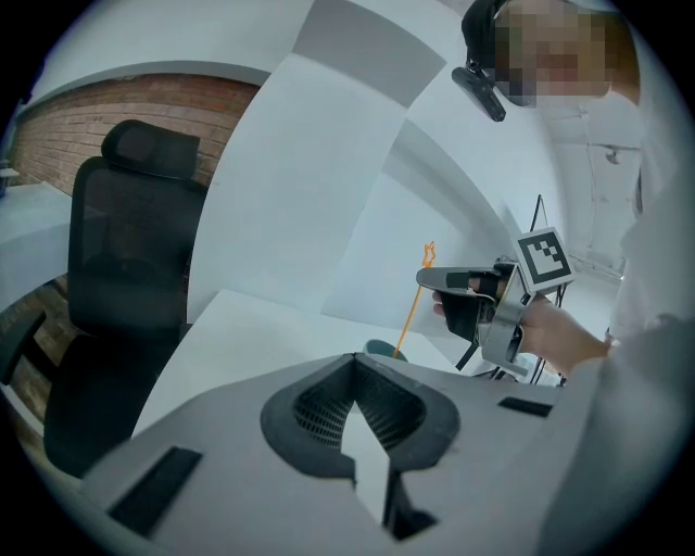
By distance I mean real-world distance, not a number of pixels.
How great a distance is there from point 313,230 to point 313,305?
8.79 inches

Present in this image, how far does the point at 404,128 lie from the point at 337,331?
71.6 cm

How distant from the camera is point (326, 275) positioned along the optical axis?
0.472 m

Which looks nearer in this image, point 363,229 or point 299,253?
point 299,253

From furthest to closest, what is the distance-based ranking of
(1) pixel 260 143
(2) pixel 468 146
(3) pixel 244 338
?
(2) pixel 468 146 → (1) pixel 260 143 → (3) pixel 244 338

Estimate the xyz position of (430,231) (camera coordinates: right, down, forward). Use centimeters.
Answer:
(39.1, -21.0, 73.3)

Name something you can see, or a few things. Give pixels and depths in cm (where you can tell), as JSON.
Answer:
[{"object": "stick", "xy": [414, 307]}, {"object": "black office chair", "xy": [134, 266]}, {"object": "cup", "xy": [380, 349], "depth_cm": 25.7}]

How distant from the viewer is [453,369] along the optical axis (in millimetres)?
490

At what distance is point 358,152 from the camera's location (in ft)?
1.255

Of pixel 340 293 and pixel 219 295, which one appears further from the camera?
pixel 340 293

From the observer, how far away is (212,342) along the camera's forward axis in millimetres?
225

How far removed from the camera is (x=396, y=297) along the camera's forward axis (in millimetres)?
803

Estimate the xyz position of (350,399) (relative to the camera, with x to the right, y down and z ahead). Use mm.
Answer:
(0, 83, 95)

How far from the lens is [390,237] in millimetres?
682

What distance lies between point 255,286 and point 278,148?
0.368 meters

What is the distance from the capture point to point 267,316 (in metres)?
0.375

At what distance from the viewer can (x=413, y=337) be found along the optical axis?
641 millimetres

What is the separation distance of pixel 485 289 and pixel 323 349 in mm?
335
